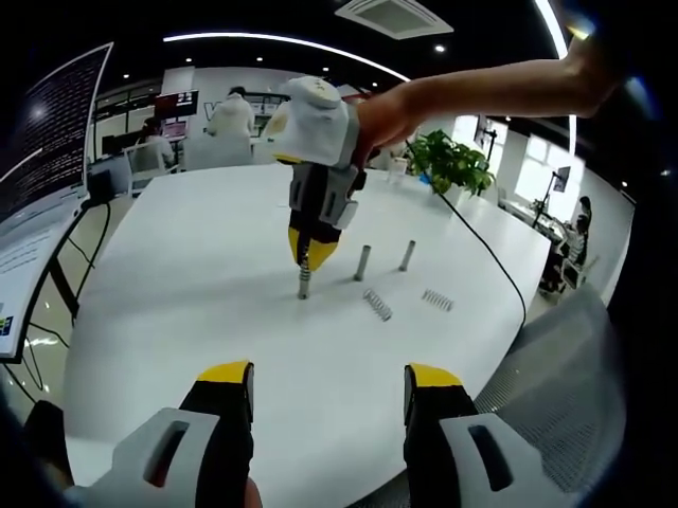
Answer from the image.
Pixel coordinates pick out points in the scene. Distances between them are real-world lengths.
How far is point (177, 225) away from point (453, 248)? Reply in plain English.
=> Close to 68.9 cm.
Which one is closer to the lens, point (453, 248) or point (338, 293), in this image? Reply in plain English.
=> The closer one is point (338, 293).
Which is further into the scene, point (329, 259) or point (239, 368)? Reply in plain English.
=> Point (329, 259).
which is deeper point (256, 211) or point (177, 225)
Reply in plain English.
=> Point (256, 211).
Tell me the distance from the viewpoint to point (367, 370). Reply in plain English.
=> The depth is 22.1 cm.
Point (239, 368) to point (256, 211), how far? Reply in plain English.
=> That's roughly 49.9 cm.
